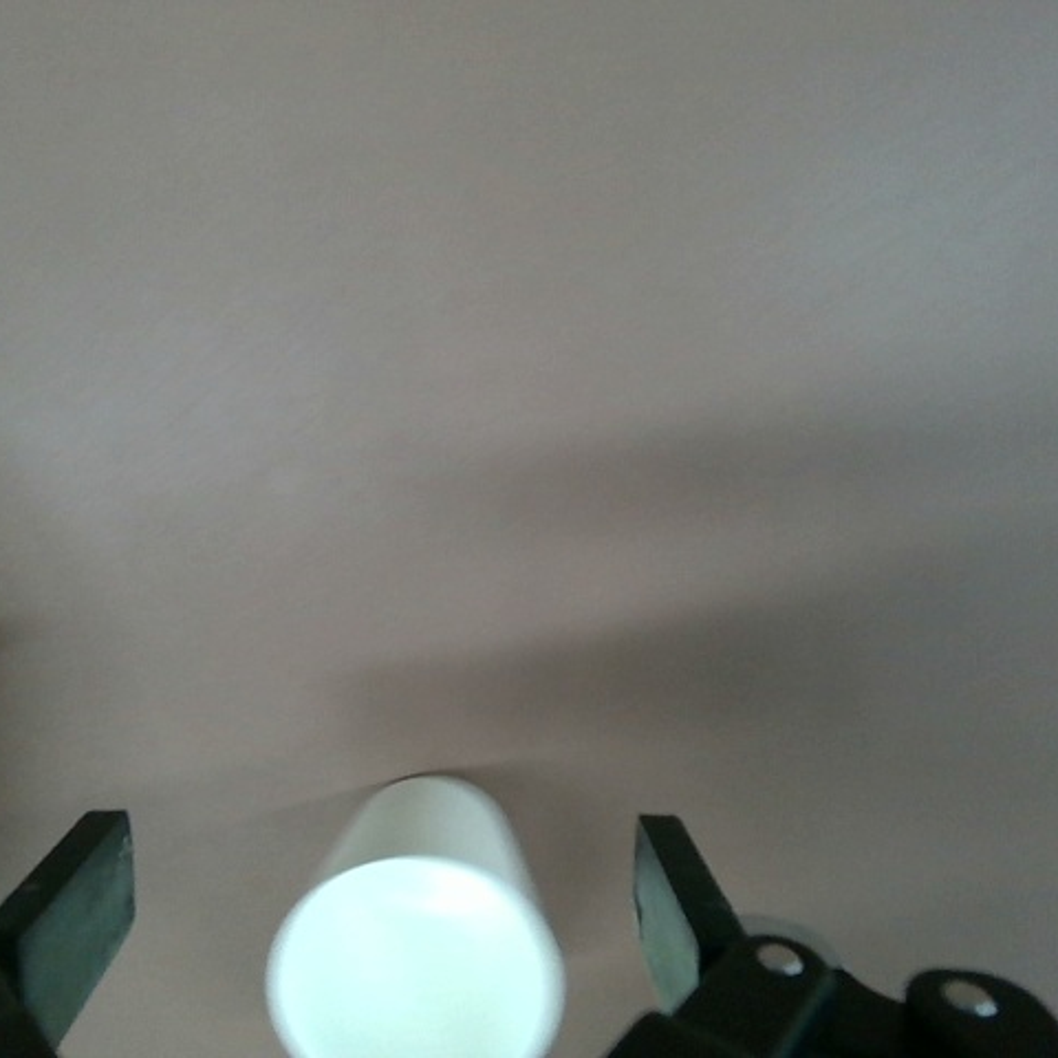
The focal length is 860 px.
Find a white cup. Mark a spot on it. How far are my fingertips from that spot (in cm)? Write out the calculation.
Where the fingertips would meet: pixel (383, 861), depth: about 16.4 cm
White cup: pixel (415, 922), depth: about 22.7 cm
Forward = object depth - fingertip depth = 22.7 - 16.4 = 6.3 cm
Right of the fingertips: about 0.5 cm
Down from the fingertips: about 4.0 cm
Distance = sqrt(forward^2 + right^2 + down^2) = sqrt(6.3^2 + 0.5^2 + 4.0^2) = 7.5 cm
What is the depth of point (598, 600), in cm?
30.1
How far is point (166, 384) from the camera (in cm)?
29.8
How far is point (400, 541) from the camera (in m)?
0.30
